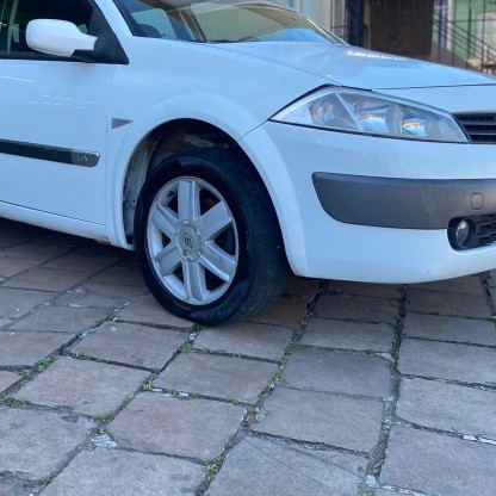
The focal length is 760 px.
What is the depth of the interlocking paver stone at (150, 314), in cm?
332.8
